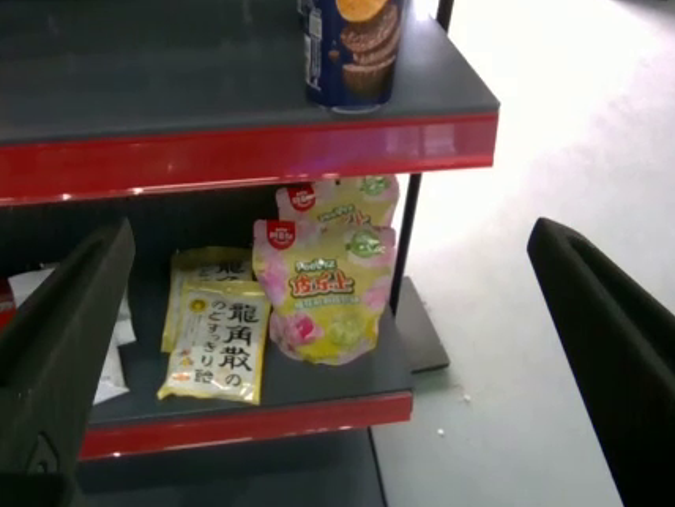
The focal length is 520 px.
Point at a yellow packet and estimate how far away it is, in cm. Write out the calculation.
Pixel: (215, 362)
Edges: (177, 336), (263, 347)
Apparent size = √((263 − 177)² + (347 − 336)²) = 87 px
Actual size ≈ 12.2 cm
Distance from the camera = focal length × actual size / apparent size = 520 × 12.2 / 87 = 72.9 cm
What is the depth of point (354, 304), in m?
0.67
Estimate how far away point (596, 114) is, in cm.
225.2
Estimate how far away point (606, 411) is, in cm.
9.7
